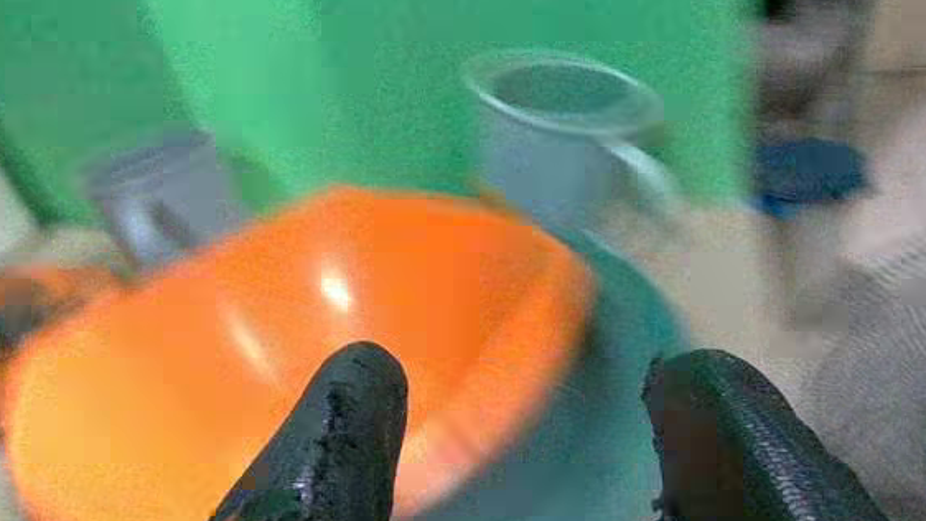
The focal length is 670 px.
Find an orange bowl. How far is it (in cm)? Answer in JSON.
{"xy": [300, 350], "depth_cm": 29.4}
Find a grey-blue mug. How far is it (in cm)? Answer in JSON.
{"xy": [570, 126], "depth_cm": 28.2}
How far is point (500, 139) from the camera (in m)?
0.298
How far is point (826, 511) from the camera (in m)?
0.061
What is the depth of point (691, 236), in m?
0.349
